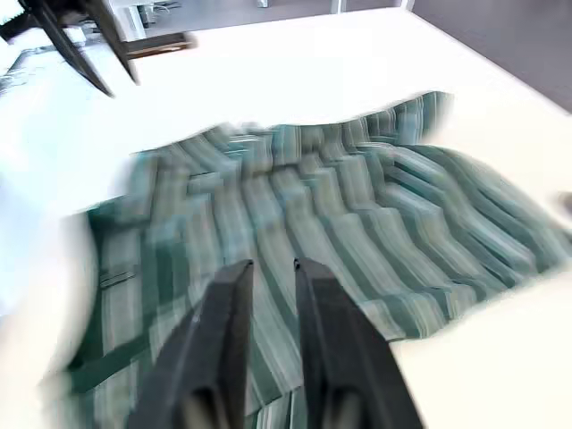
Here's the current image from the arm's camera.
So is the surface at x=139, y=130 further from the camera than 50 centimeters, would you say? no
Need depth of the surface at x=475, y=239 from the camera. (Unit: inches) I'd estimate 9.5 inches.
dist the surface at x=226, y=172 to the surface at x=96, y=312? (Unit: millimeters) 174 millimeters or so.
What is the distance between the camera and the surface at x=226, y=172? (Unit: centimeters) About 29.3 centimeters.
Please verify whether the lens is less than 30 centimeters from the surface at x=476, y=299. yes
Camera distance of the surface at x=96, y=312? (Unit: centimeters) 22.0 centimeters.
